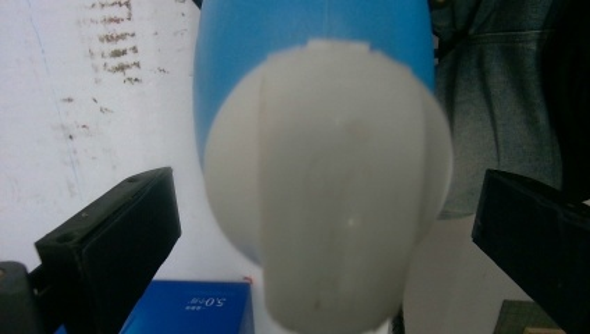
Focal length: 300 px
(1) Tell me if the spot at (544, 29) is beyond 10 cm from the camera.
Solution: yep
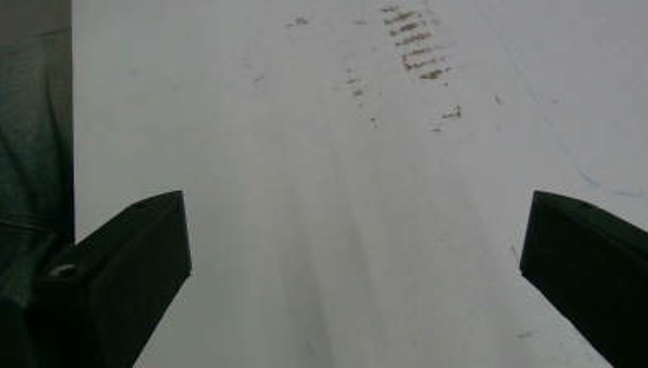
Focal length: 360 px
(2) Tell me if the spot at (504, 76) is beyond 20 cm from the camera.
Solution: yep
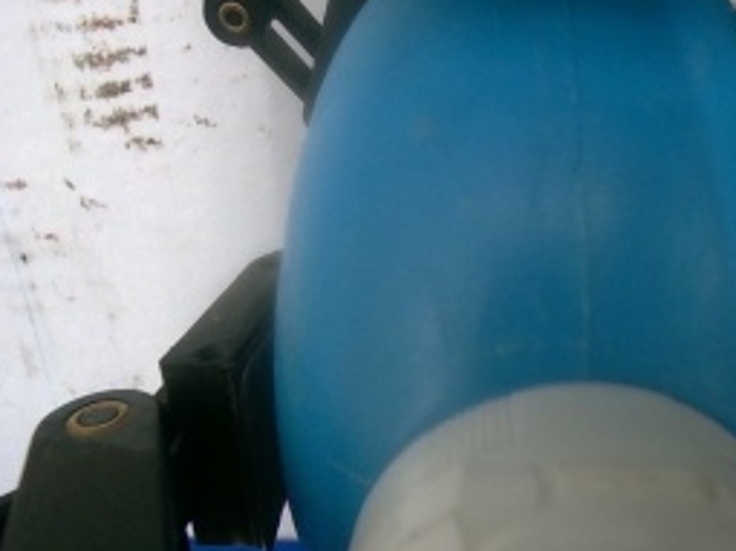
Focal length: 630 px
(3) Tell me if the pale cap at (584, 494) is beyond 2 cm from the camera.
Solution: yep
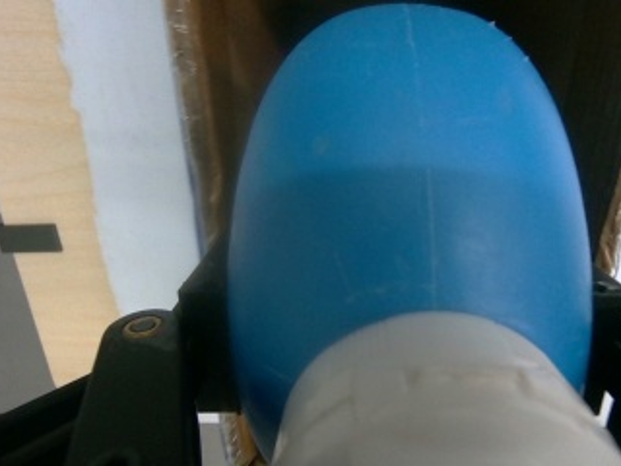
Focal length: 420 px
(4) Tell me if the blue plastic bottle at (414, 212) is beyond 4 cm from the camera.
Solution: yep
